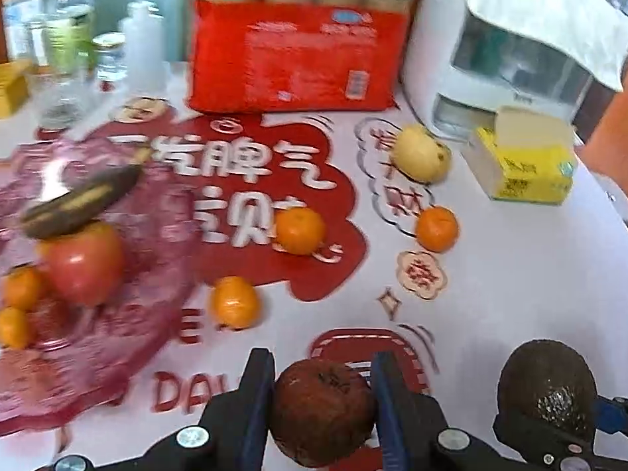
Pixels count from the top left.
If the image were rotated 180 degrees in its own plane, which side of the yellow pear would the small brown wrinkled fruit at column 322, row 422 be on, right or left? right
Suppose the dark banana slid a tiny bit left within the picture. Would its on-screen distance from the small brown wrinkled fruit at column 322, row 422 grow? yes
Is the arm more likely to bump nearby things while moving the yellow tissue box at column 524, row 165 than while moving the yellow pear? yes
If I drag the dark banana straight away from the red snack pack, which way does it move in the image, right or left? left
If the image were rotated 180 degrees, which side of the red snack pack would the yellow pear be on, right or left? left
